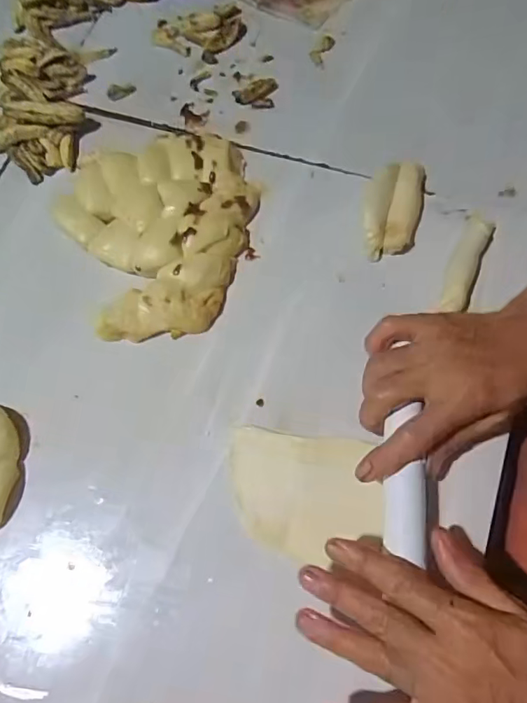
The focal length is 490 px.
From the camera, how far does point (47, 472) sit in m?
0.36

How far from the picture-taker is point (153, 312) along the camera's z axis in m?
0.39

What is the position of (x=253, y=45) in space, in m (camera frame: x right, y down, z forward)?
(-0.011, -0.318, 0.525)

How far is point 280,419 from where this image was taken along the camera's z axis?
37.2 centimetres

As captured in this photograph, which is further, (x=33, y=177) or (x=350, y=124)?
(x=350, y=124)

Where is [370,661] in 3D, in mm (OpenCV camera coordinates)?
(59, 170, 267)

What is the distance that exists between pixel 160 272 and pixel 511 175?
1.487 feet

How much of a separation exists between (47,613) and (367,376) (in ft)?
0.91

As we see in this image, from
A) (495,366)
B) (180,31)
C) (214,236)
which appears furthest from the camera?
(180,31)

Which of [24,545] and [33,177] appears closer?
[24,545]

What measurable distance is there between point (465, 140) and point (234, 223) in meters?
0.33

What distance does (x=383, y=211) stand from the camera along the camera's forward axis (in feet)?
1.35

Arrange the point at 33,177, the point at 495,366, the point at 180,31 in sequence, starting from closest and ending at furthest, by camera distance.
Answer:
the point at 495,366 < the point at 33,177 < the point at 180,31

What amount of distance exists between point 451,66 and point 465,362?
38.7cm

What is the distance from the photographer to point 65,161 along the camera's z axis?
1.566 ft

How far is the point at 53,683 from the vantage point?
31.6 cm

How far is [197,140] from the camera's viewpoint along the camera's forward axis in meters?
0.46

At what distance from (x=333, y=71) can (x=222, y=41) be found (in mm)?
119

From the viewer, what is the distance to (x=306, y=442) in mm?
365

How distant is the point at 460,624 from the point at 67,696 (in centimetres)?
25.6

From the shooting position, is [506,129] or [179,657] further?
[506,129]

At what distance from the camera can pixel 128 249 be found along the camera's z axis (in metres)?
0.42

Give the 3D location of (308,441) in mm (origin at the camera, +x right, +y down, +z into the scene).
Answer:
(33, 67, 365)
